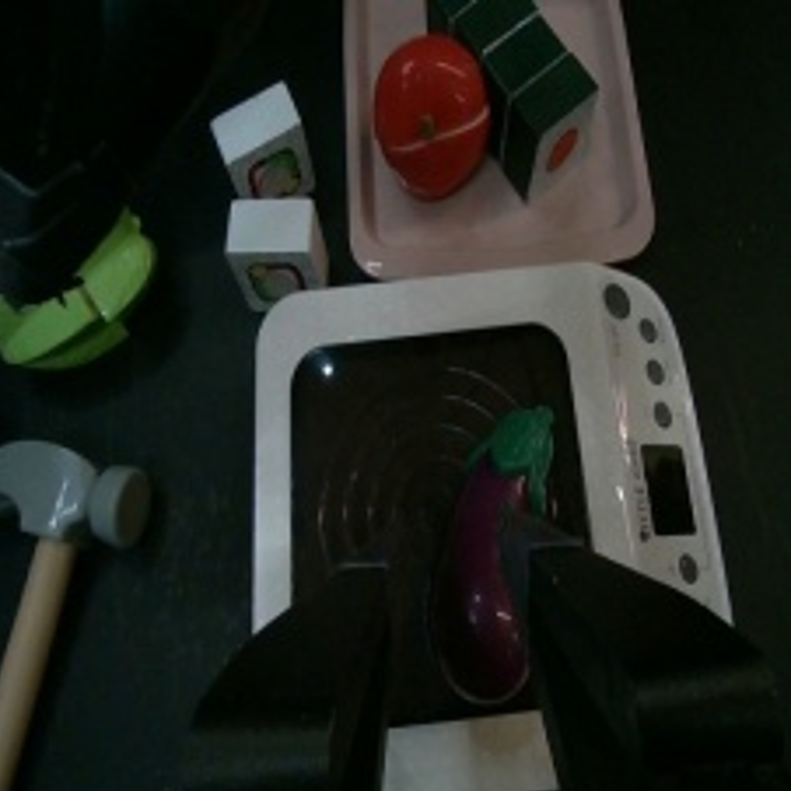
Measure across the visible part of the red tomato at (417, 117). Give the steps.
Actual size ≈ 5.7 cm
Edges: (376, 117), (491, 117)
Size in pixels = 491 - 376 = 115 px
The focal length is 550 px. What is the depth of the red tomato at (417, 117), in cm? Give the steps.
Distance from the camera = focal length × actual size / size in pixels = 550 × 5.7 / 115 = 27.3 cm
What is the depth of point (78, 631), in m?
0.237
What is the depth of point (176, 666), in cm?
23.4
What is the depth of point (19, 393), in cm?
26.6
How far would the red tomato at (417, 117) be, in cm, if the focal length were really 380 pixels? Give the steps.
Distance from the camera = focal length × actual size / size in pixels = 380 × 5.7 / 115 = 18.8 cm
